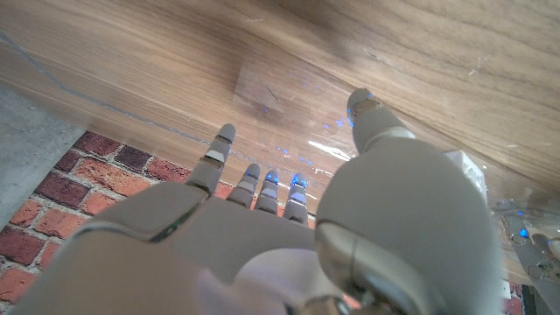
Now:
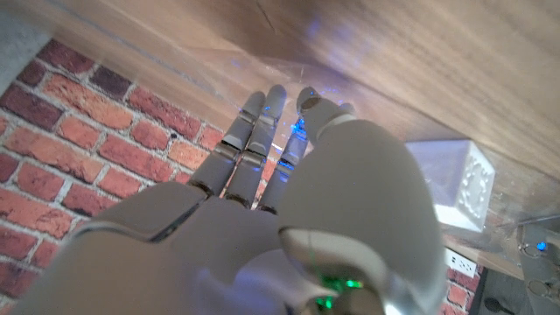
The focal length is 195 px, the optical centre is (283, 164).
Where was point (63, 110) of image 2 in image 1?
[89, 188]
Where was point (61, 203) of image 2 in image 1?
hidden
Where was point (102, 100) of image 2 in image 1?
[124, 173]
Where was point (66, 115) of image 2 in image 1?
[91, 191]
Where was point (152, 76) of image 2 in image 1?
[172, 146]
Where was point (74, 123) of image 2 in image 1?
[98, 198]
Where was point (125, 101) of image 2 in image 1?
[144, 171]
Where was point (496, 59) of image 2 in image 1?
[416, 97]
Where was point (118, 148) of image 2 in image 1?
hidden
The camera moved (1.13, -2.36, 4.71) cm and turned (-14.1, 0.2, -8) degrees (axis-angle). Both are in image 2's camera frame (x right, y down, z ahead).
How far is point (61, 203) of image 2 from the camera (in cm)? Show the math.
In image 1: hidden, so can't triangulate
Depth ≈ 48.0 cm
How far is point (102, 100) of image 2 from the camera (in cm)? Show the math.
In image 1: (124, 173)
Lens distortion: small
Corrected for the turn = (124, 173) rotated by (14.1, -0.2, 8) degrees = (121, 101)
Shift in x = 121 − 102 = 19 px
Pixels from centre = 121 − 283 = -162 px
Depth = (focal length × move right − pixels from centre × move ahead) / shift = (195 × 1.13 − (-162) × 4.71) / 19 = (220.35 − (-763.02)) / 19 = 983.37 / 19 = 51.8 cm
